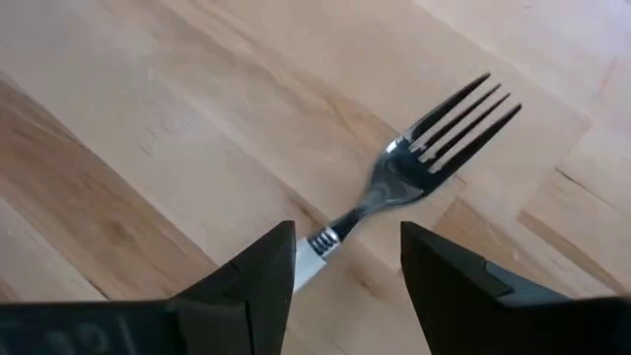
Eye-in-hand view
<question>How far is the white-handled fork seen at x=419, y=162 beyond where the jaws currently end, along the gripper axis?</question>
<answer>Approximately 2.2 cm.</answer>
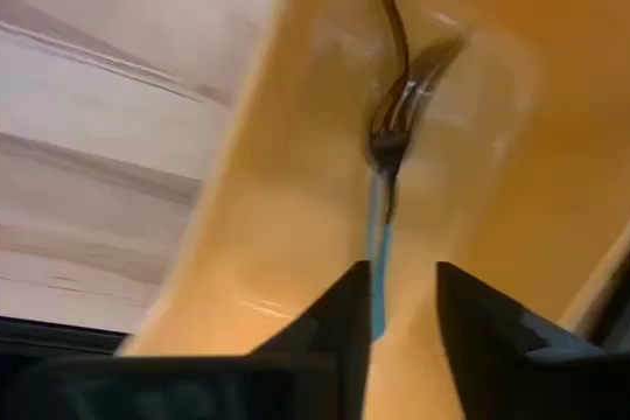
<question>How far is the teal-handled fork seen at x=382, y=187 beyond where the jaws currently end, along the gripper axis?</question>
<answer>Approximately 9.2 cm.</answer>
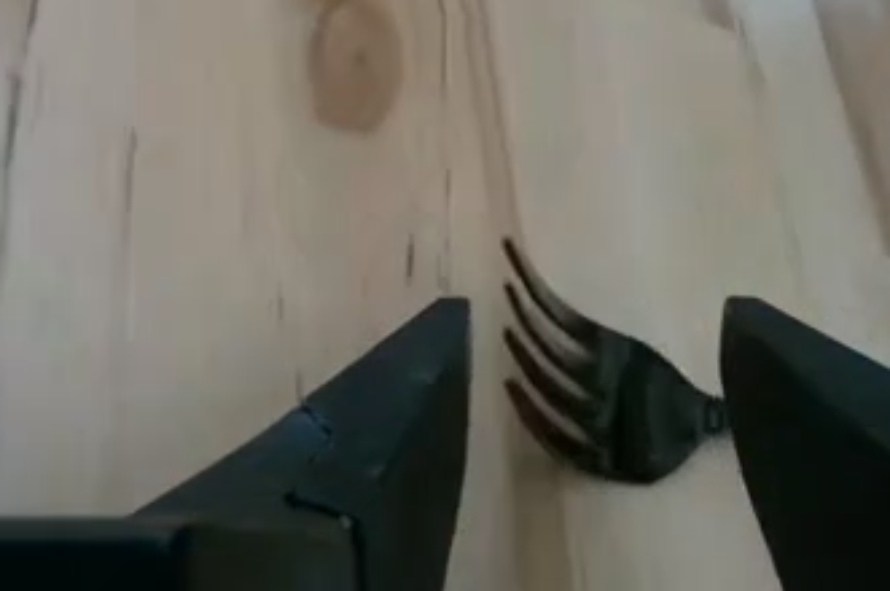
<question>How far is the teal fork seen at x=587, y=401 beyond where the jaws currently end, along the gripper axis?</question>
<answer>Approximately 2.7 cm.</answer>
